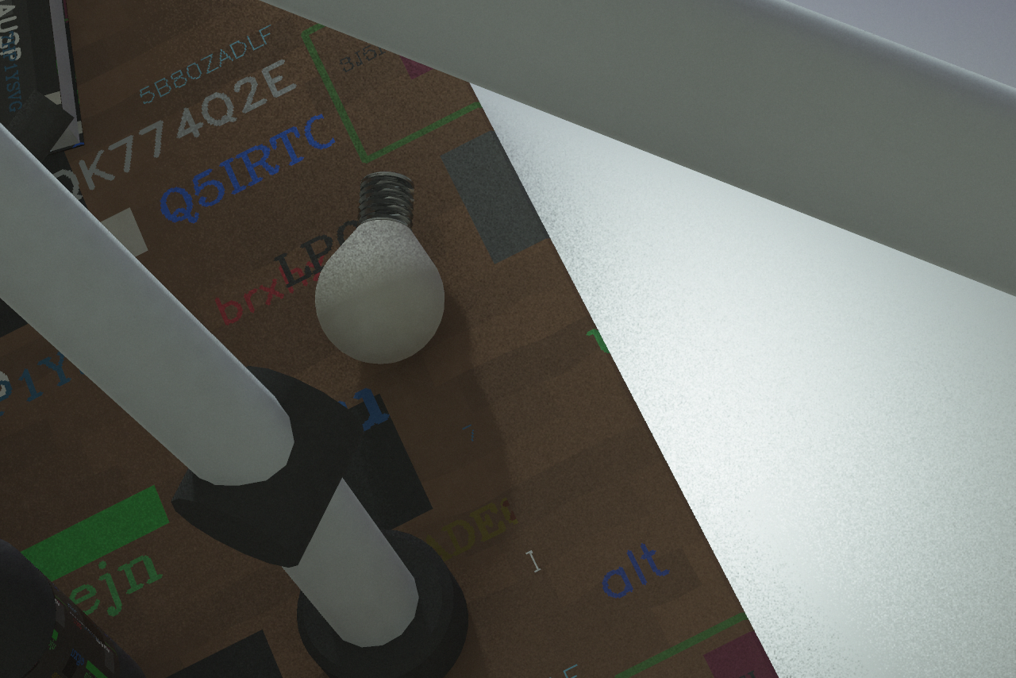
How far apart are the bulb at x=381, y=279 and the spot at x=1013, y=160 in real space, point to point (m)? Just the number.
0.66
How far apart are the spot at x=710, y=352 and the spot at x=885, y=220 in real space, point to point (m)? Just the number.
1.68
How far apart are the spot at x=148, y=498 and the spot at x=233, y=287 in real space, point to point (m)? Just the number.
0.11
